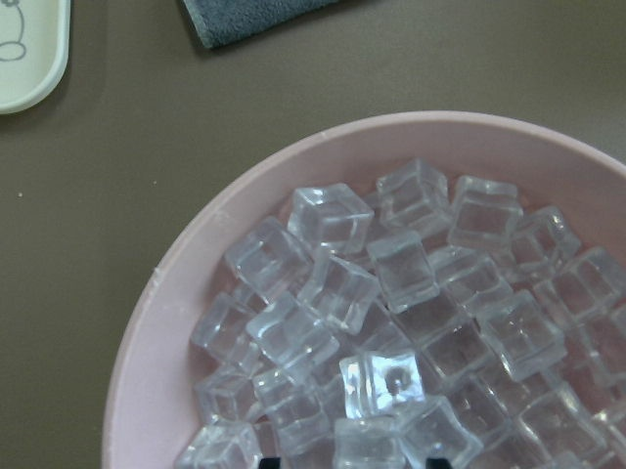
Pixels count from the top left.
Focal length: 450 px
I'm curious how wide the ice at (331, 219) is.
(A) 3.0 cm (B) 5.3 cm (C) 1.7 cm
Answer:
(A) 3.0 cm
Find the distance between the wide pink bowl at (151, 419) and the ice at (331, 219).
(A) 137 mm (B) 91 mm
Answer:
(B) 91 mm
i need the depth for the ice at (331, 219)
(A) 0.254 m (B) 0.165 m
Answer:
(B) 0.165 m
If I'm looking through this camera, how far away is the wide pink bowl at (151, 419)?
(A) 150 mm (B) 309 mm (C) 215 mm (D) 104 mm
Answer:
(A) 150 mm
